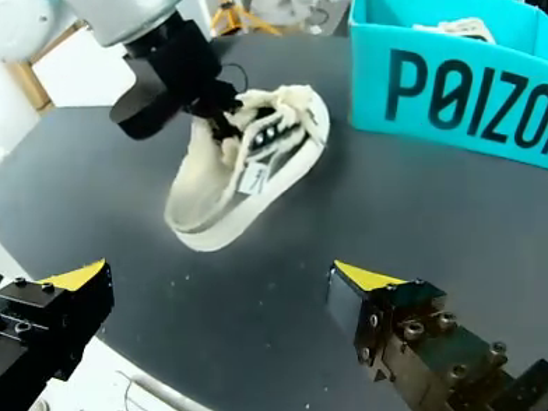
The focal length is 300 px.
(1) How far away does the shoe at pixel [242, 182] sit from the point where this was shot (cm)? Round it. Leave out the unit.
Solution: 31
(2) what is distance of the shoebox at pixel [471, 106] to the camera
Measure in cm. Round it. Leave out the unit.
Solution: 29
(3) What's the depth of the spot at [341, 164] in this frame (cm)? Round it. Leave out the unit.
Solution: 36
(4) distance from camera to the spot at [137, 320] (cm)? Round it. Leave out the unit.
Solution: 28
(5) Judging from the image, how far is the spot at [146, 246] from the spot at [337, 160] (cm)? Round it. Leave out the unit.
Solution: 26
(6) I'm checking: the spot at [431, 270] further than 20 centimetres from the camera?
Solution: yes
